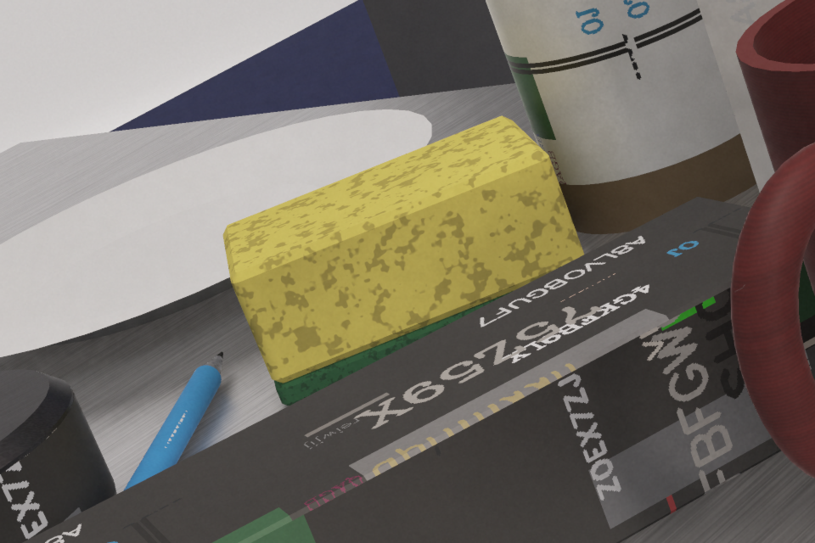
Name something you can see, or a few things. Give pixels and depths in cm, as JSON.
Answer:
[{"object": "plate", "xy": [176, 228], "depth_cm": 69.6}]

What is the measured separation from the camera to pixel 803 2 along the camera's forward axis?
34.5 centimetres

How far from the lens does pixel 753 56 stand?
0.318 meters

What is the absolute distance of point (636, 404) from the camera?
350 mm

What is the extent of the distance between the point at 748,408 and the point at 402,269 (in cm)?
14.1

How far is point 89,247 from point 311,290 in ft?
0.823

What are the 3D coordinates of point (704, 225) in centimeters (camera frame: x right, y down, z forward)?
(6.0, -0.9, 38.9)

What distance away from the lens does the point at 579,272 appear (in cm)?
39.0

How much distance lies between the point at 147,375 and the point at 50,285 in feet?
0.461

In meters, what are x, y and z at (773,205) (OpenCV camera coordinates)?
(0.054, -0.010, 0.283)

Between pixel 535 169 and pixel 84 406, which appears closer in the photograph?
pixel 535 169

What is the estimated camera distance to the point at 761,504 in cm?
34.8

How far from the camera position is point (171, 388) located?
537 millimetres

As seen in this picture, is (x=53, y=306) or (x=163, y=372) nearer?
(x=163, y=372)

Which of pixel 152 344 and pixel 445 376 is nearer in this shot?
pixel 445 376

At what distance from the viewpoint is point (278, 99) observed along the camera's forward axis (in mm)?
4828

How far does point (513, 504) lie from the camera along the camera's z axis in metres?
0.343

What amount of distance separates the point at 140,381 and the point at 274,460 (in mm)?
206
